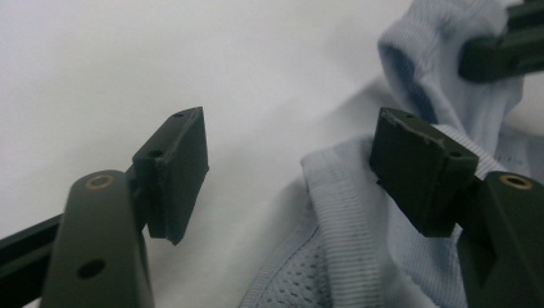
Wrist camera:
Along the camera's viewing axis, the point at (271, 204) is 5.3 inches out.
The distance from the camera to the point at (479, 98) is 5.8 inches.
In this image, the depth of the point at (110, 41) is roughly 5.6 inches.
